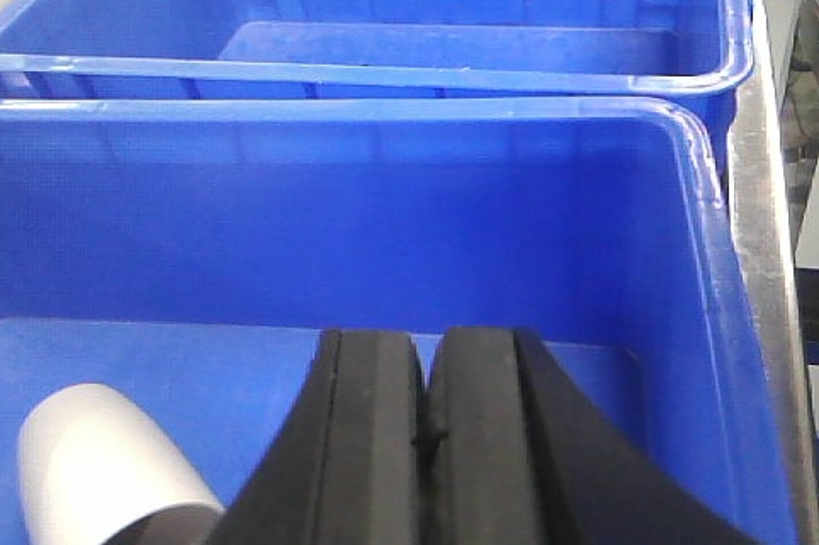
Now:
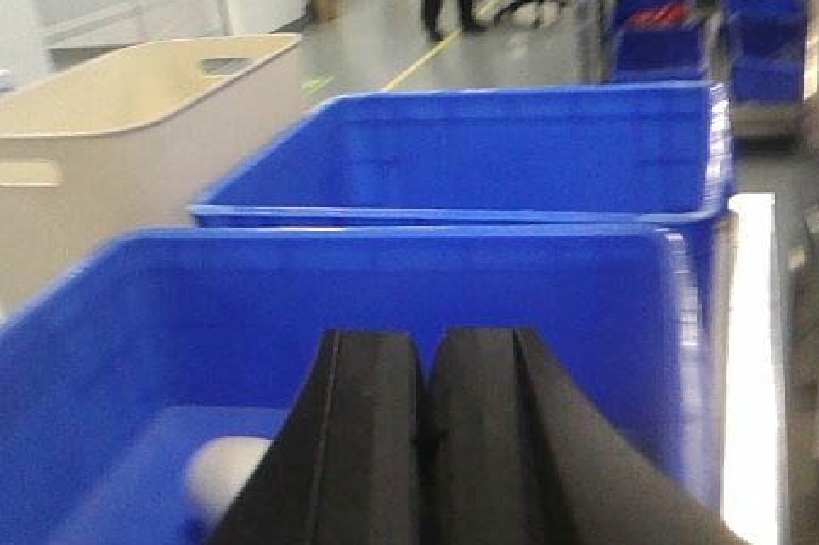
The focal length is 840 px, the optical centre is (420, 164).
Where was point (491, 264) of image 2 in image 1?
[417, 156]
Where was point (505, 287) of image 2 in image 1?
[437, 186]
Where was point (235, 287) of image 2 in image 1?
[44, 183]
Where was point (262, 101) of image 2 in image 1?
out of view
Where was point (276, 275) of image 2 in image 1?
[100, 168]
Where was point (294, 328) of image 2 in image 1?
[141, 233]
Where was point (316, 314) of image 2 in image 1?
[169, 217]
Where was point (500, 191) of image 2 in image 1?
out of view
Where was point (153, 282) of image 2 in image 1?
out of view
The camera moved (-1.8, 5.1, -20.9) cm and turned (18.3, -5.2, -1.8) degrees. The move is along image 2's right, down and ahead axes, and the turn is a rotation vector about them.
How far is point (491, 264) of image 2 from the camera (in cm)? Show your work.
In image 1: (417, 156)
Lens distortion: small
With the camera's turn undone = (417, 156) rotated by (-18.3, 5.2, 1.8) degrees = (492, 435)
Disparity in y = 435 - 264 = 171 px
Pixels from centre = 435 - 164 = 271 px
Depth = (focal length × move down - pixels from centre × move ahead) / disparity = (840 × 5.1 - 271 × (-20.9)) / 171 = (4284 - (-5663.9)) / 171 = 9947.9 / 171 = 58.2 cm
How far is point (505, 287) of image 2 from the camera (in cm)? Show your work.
In image 1: (437, 186)
Lens distortion: small
With the camera's turn undone = (437, 186) rotated by (-18.3, 5.2, 1.8) degrees = (513, 469)
Disparity in y = 469 - 287 = 182 px
Pixels from centre = 469 - 164 = 305 px
Depth = (focal length × move down - pixels from centre × move ahead) / disparity = (840 × 5.1 - 305 × (-20.9)) / 182 = (4284 - (-6374.5)) / 182 = 10658.5 / 182 = 58.6 cm
